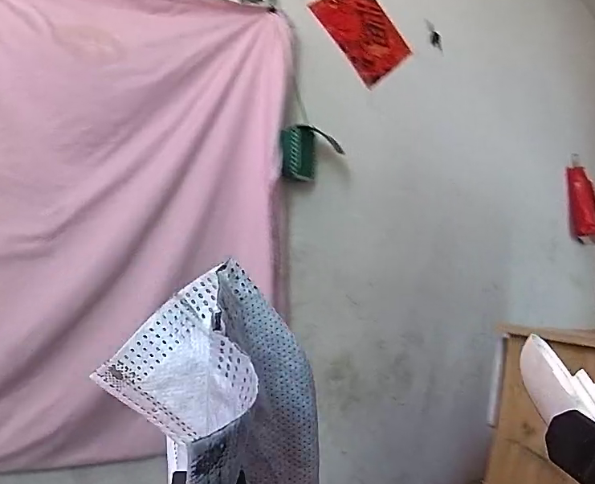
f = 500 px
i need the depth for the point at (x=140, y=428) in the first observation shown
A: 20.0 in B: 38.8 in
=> B
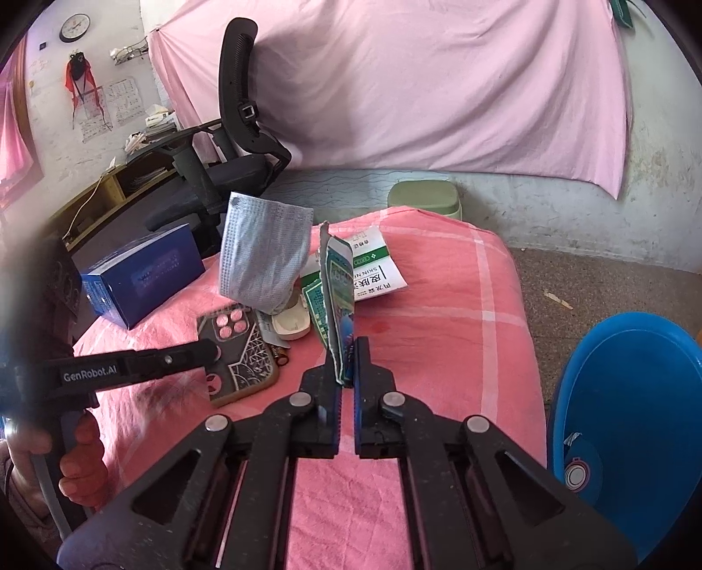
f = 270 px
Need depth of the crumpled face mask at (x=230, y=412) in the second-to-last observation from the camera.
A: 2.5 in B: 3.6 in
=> B
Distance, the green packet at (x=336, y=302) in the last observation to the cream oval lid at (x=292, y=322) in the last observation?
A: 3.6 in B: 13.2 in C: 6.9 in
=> A
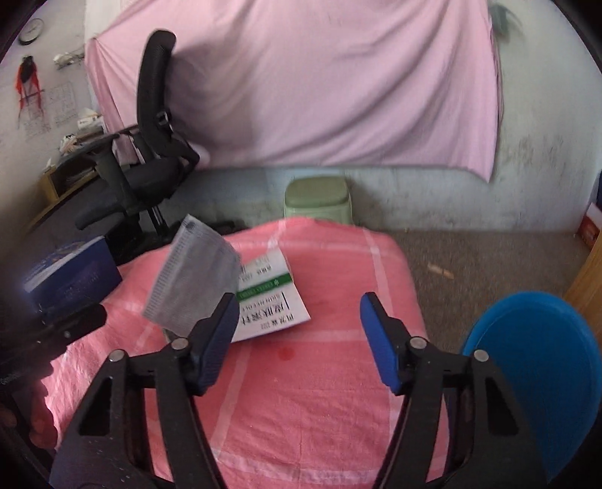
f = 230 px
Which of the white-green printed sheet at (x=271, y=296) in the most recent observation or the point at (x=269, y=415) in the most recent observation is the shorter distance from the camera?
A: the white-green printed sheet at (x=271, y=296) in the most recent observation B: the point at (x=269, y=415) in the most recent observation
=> B
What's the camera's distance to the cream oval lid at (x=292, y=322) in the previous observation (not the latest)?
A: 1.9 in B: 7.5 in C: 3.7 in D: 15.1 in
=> B
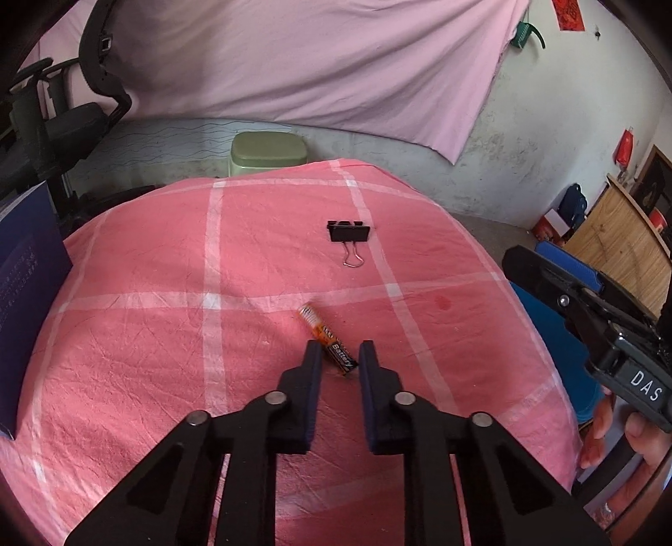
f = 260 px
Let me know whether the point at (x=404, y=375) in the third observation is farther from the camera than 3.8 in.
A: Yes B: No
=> B
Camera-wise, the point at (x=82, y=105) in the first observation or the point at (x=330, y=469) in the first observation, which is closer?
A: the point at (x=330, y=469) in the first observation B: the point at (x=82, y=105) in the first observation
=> B
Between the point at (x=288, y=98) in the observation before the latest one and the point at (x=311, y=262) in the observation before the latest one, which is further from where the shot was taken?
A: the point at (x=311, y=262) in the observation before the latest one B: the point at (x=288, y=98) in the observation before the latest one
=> B
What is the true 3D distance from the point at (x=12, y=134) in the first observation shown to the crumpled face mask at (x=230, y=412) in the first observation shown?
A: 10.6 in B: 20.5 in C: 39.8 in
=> C
